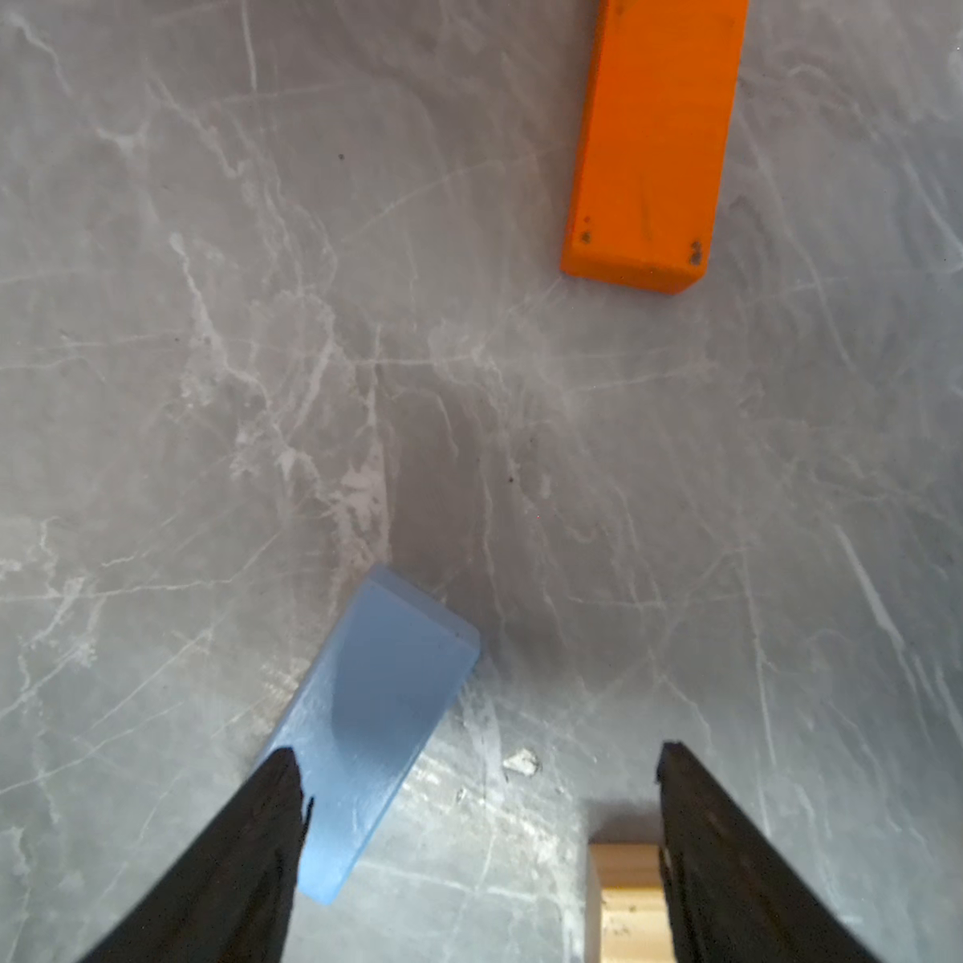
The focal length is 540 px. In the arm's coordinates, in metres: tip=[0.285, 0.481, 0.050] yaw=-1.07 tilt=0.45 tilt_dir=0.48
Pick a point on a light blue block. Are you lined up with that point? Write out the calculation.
Light blue block: pixel (388, 673)
Where the gripper would land: (483, 700)
Offset right in the picture ≈ -0.019 m
Offset up in the picture ≈ 0.011 m
Picture right, in the arm's axes = (cos(yaw), sin(yaw)) = (cos(-1.07), sin(-1.07)) = (0.480, -0.877)
Picture up, in the arm's axes = (-sin(yaw), cos(yaw)) = (0.877, 0.480)
Move = offset right × picture right + offset up × picture up = -0.019 × (0.480, -0.877) + 0.011 × (0.877, 0.480) = (0.001, 0.022) m
Goal = tip + move = (0.285, 0.481) + (0.001, 0.022) = (0.286, 0.503) m
Length of the move = √(0.001² + 0.022²) = 0.022 m
Lined up (within 0.02 m)? 0.022 ≥ 0.02, so no
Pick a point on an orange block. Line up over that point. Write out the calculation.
Orange block: pixel (667, 45)
Where the gripper would land: (483, 700)
Offset right in the picture ≈ 0.036 m
Offset up in the picture ≈ 0.130 m
Picture right, in the arm's axes = (cos(yaw), sin(yaw)) = (cos(-1.07), sin(-1.07)) = (0.480, -0.877)
Picture up, in the arm's axes = (-sin(yaw), cos(yaw)) = (0.877, 0.480)
Move = offset right × picture right + offset up × picture up = 0.036 × (0.480, -0.877) + 0.130 × (0.877, 0.480) = (0.131, 0.031) m
Goal = tip + move = (0.285, 0.481) + (0.131, 0.031) = (0.416, 0.512) m
Length of the move = √(0.131² + 0.031²) = 0.135 m
Lined up before the move (within 0.02 m)? 0.135 ≥ 0.02, so no
